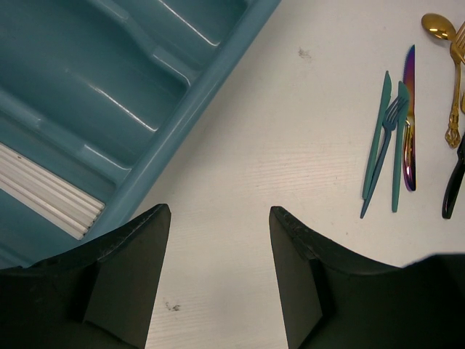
Prompt: Is the thin white strip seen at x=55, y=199 lost if only the right half of the frame is kept?
Response: yes

Prompt: If the photo were cut vertically halfway between the thin white strip and the cutlery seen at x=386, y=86, would the thin white strip be on the right or left piece?
Response: left

Prompt: Would the cutlery appear on the right or left if this photo were shown unmirrored?
Response: right

Prompt: If the items were listed from top to bottom as they appear in the image, would the thin white strip come before the cutlery?
Response: no

